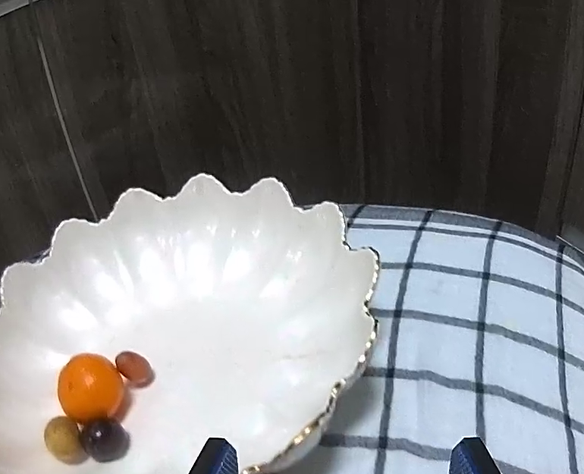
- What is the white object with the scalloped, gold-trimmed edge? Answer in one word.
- Bowl
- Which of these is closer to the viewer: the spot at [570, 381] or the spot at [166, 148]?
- The spot at [570, 381]
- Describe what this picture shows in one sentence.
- A white scalloped bowl with gold trim holds a round orange fruit and three smaller oval or round items, on a white and dark checked cloth in front of a dark wood-grain panel, with two gripper tips at the bottom edge.
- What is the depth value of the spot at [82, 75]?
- 51.2 cm
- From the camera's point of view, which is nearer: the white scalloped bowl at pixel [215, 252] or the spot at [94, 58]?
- The white scalloped bowl at pixel [215, 252]
